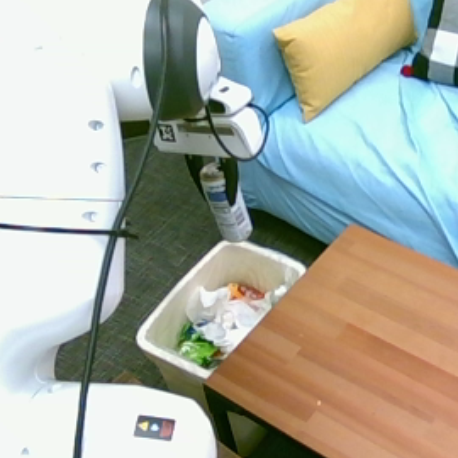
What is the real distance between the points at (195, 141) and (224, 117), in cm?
9.0
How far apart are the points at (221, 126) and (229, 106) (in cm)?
5.5
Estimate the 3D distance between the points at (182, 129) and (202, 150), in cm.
4.6
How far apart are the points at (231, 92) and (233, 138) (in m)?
0.070
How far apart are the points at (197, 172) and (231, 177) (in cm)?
6.2
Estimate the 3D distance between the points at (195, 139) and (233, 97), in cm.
11.2
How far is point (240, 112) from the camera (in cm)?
103.9
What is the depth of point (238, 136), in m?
1.052
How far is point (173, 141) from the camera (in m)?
1.117
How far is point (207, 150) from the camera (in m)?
1.096
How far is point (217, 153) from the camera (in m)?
1.092
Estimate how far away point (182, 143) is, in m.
1.111
